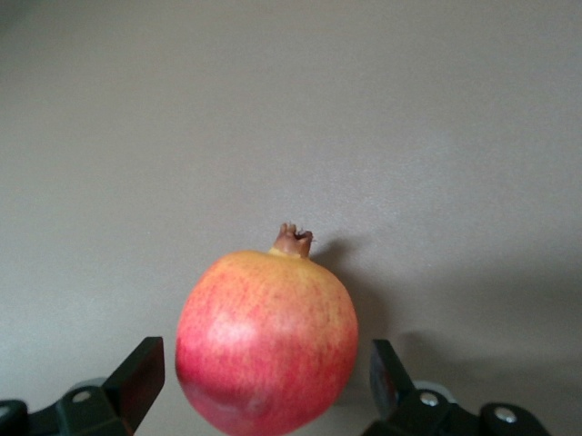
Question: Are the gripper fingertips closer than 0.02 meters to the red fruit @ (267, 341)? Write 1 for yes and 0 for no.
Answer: 0

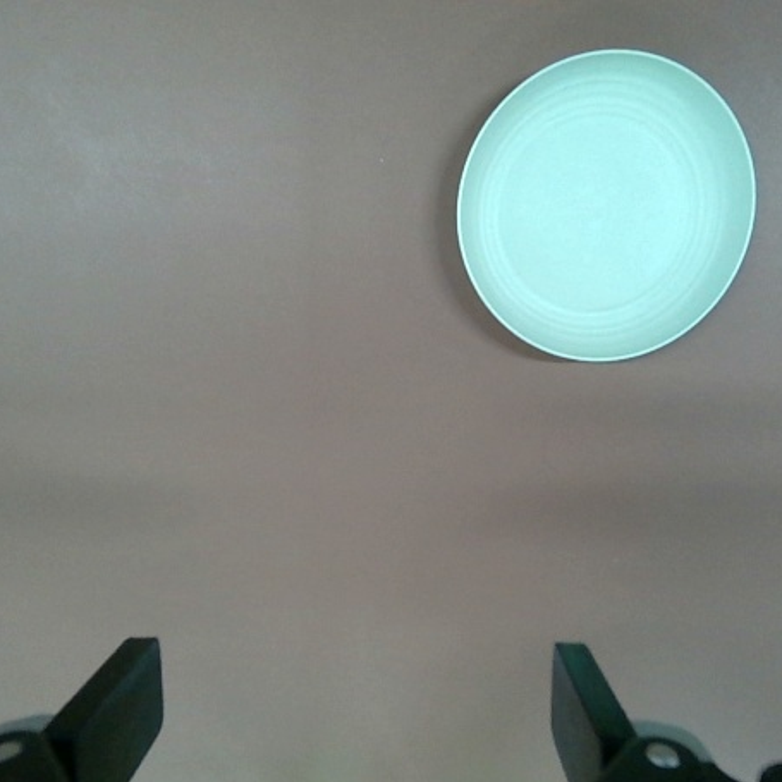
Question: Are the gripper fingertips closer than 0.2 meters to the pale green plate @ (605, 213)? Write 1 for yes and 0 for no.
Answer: 0

